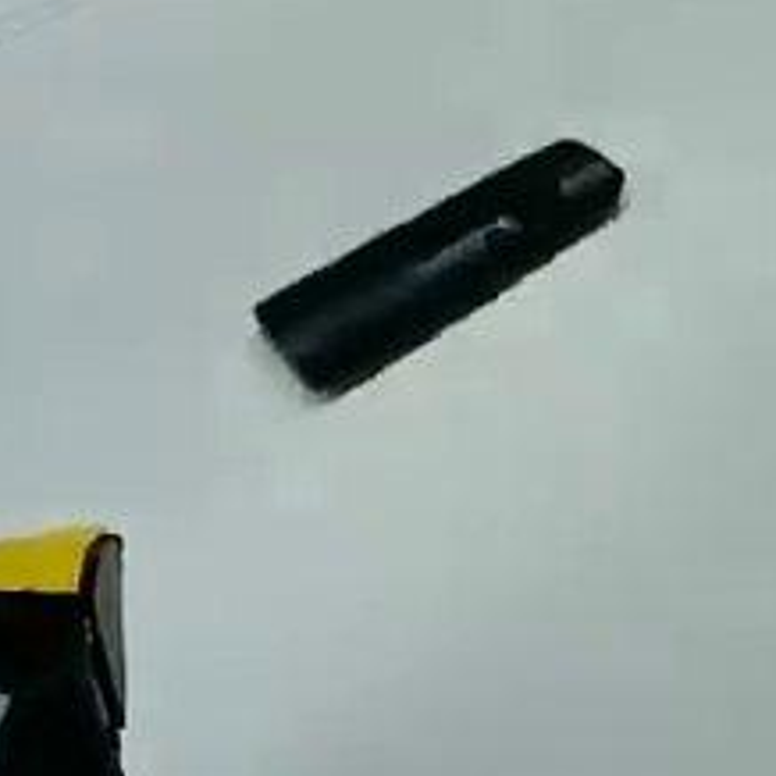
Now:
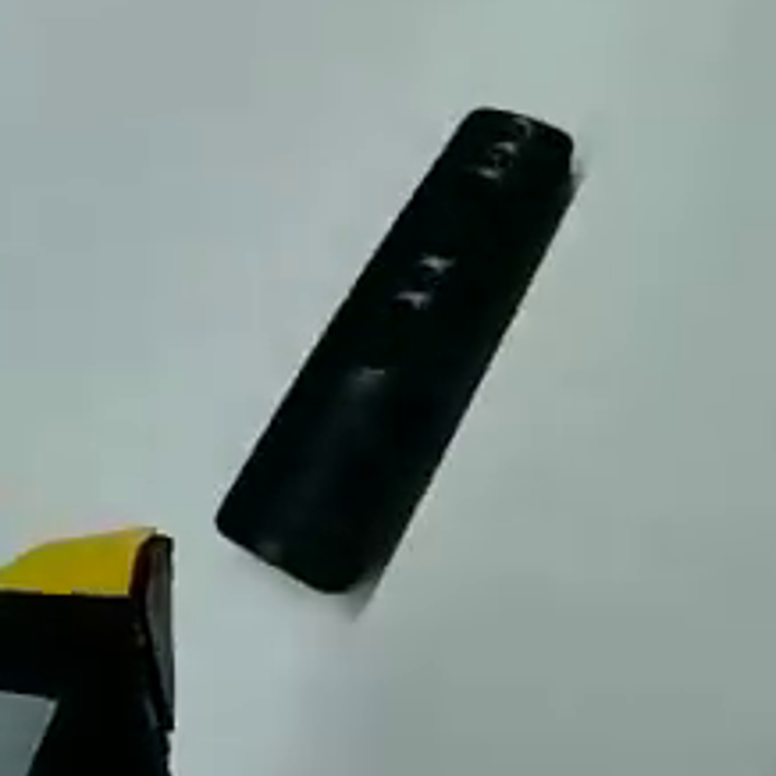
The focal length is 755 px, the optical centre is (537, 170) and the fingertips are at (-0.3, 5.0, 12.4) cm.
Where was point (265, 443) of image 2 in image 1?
[314, 278]
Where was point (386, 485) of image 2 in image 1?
[377, 345]
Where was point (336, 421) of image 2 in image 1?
[374, 288]
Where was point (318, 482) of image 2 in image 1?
[336, 317]
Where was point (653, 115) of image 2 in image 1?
[710, 185]
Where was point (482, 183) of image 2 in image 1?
[548, 184]
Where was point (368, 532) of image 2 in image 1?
[352, 366]
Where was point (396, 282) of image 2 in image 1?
[457, 220]
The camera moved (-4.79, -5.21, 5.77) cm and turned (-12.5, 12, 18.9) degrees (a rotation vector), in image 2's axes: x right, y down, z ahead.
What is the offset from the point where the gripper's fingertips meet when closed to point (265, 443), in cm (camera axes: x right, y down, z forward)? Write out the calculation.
Same point in image 1: (314, 278)
Lens distortion: significant, but it mostly cancels in the depth
With the camera's turn undone = (314, 278) rotated by (12.5, -12, -18.9) degrees = (161, 215)
Shift in y = 215 - 443 = -228 px
Pixels from centre = 215 - 170 = 45 px
Depth = (focal length · move down - pixels from centre · move ahead) / shift = (755 · (-5.21) - 45 · 5.77) / (-228) = (-3933.55 - 259.65) / (-228) = -4193.2 / (-228) = 18.4 cm
Right of the camera ≈ -7.3 cm
Down from the camera ≈ 7.3 cm
From the fingertips = (right, down, depth) - fingertips = (-7.3, 7.3, 18.4) - (-0.3, 5.0, 12.4) = (-7.0, 2.3, 6.0) cm
Between the fingers? no
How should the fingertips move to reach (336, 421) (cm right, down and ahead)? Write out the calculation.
Same point in image 1: (374, 288)
Lens distortion: significant, but it mostly cancels in the depth
With the camera's turn undone = (374, 288) rotated by (12.5, -12, -18.9) degrees = (228, 202)
Shift in y = 202 - 421 = -219 px
Pixels from centre = 202 - 170 = 32 px
Depth = (focal length · move down - pixels from centre · move ahead) / shift = (755 · (-5.21) - 32 · 5.77) / (-219) = (-3933.55 - 184.64) / (-219) = -4118.19 / (-219) = 18.8 cm
Right of the camera ≈ -5.3 cm
Down from the camera ≈ 6.7 cm
From the fingertips = (right, down, depth) - fingertips = (-5.3, 6.7, 18.8) - (-0.3, 5.0, 12.4) = (-5.0, 1.7, 6.4) cm
Between the fingers? no
